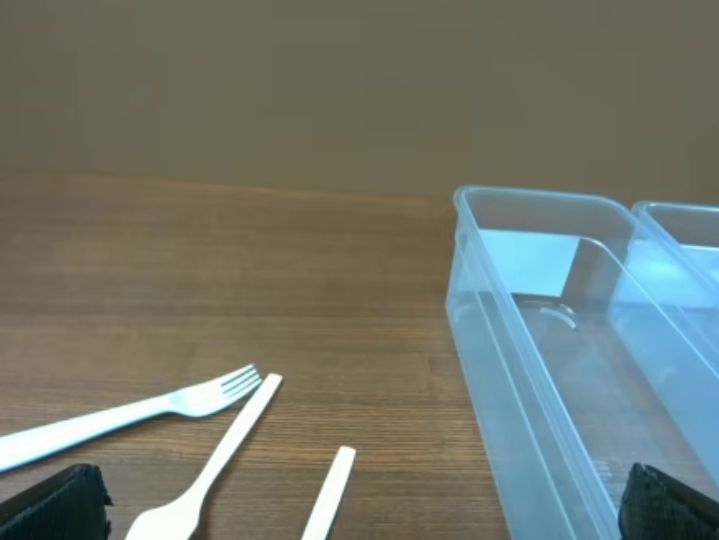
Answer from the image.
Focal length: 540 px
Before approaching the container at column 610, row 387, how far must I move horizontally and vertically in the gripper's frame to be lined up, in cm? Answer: 17 centimetres right, 15 centimetres down
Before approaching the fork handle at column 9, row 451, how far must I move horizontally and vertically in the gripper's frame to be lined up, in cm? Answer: 19 centimetres left, 12 centimetres down
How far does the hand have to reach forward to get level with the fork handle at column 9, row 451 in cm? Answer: 15 centimetres
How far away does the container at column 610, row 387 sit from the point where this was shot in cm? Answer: 38 centimetres
